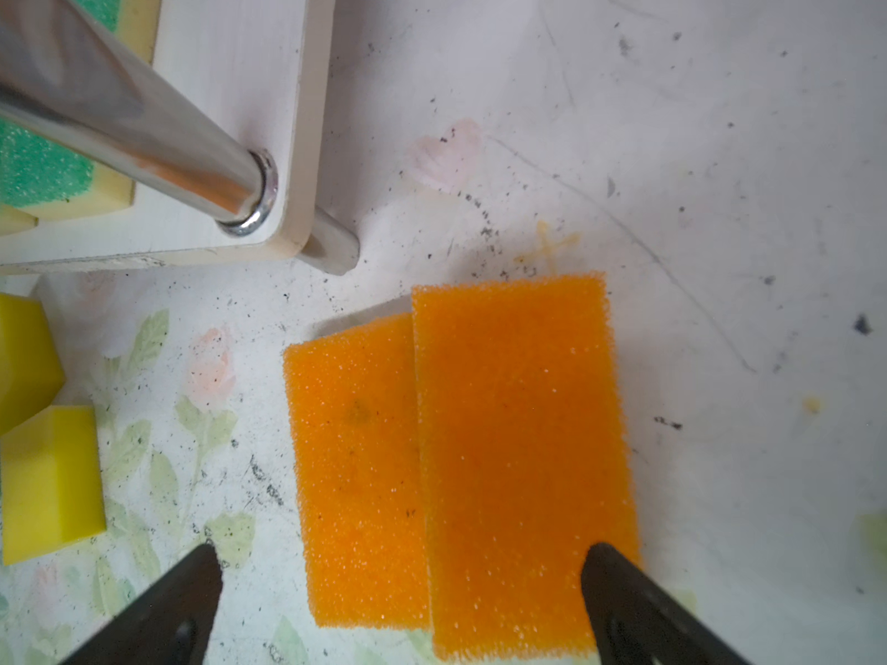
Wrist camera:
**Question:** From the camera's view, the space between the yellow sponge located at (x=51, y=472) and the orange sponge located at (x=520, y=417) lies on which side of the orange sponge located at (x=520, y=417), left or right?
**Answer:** left

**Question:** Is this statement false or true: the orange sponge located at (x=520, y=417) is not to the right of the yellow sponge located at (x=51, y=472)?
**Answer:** false

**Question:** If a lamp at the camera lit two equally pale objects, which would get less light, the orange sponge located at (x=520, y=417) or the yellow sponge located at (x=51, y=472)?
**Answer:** the yellow sponge

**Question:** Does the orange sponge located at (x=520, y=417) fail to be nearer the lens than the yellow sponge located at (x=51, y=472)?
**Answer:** no

